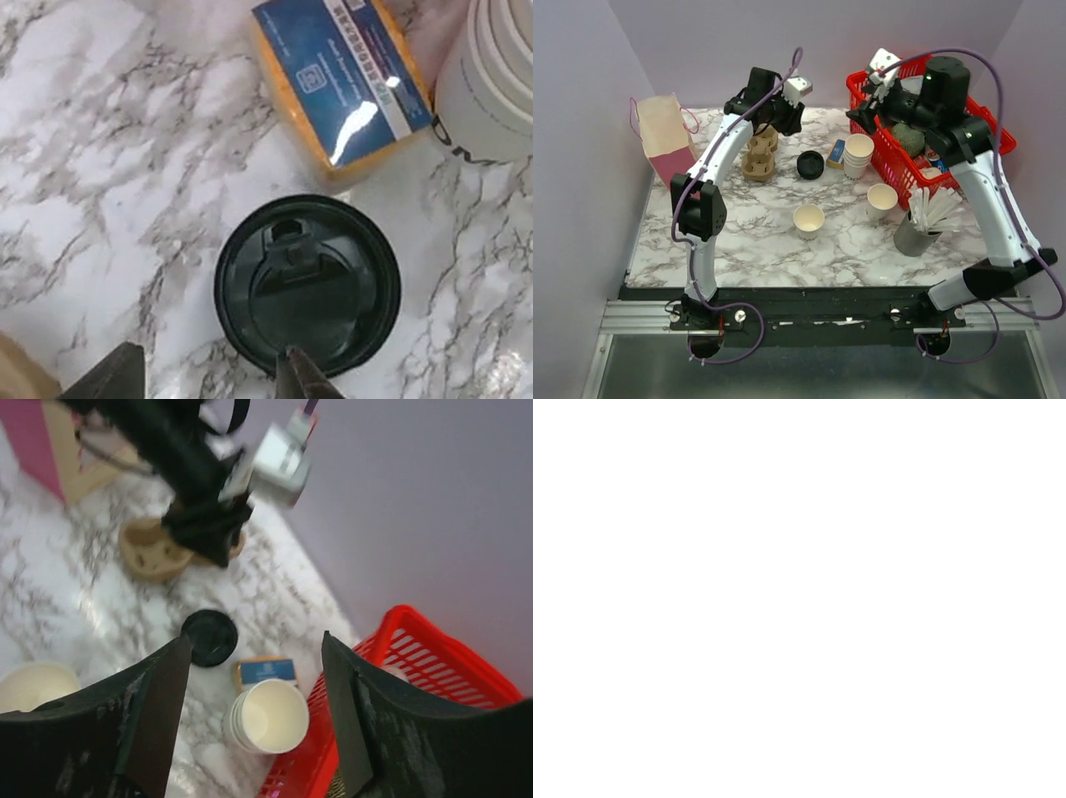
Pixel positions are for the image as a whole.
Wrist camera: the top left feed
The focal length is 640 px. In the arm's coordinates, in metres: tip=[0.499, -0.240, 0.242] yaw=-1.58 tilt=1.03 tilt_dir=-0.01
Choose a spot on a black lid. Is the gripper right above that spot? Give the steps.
Black lid: at (304, 281)
Spot straight below the gripper: (227, 369)
Error right in the picture ≈ 0.040 m
Error up in the picture ≈ 0.043 m
Picture right, in the arm's axes = (cos(yaw), sin(yaw)) = (cos(-1.58), sin(-1.58)) = (-0.009, -1.000)
Picture up, in the arm's axes = (-sin(yaw), cos(yaw)) = (1.000, -0.009)
Move = error right * picture right + error up * picture up = 0.040 * (-0.009, -1.000) + 0.043 * (1.000, -0.009) = (0.043, -0.040) m
Goal = tip + move = (0.499, -0.240) + (0.043, -0.040) = (0.542, -0.280) m
Distance to move = sqrt(0.043^2 + (-0.040)^2) = 0.059 m
Lined up (within 0.02 m)? 0.059 >= 0.02, so no
